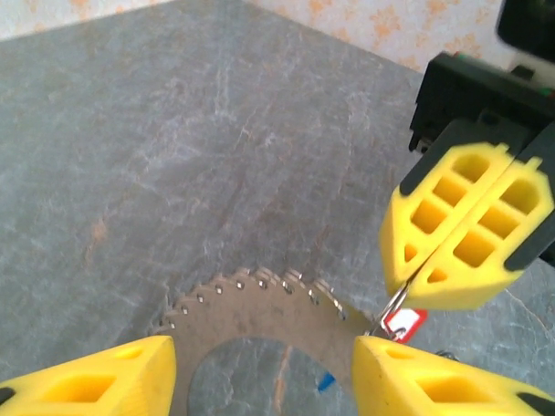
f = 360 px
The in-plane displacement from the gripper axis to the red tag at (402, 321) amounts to 10.3 cm right and 11.2 cm down.
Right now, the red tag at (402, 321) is 20.6 cm from the gripper tips.
